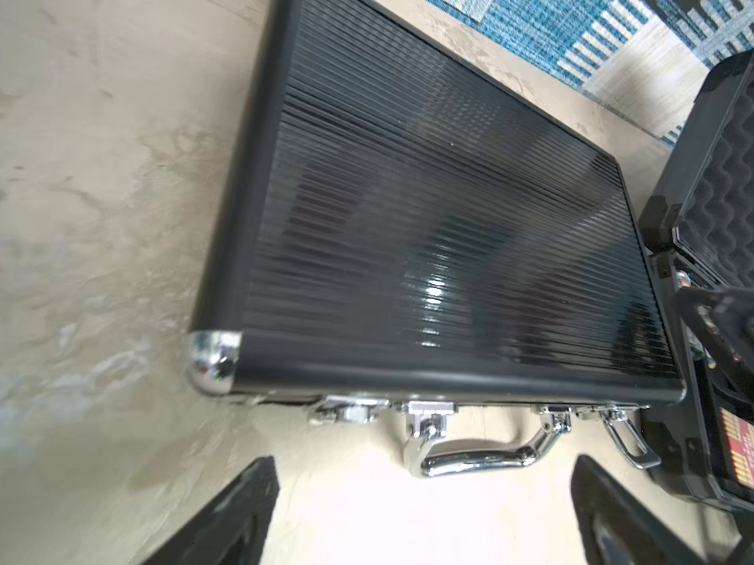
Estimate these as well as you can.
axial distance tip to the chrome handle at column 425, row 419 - 5.2 cm
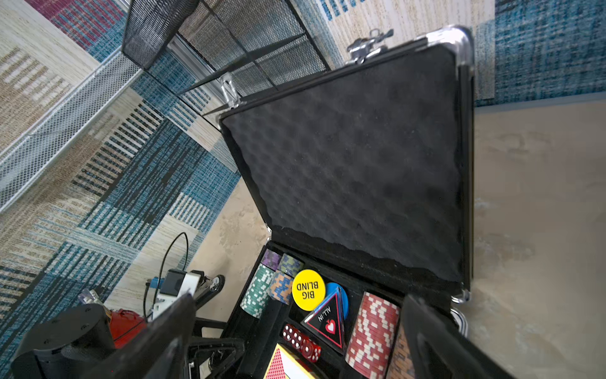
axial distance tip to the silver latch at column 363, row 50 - 11.2 cm
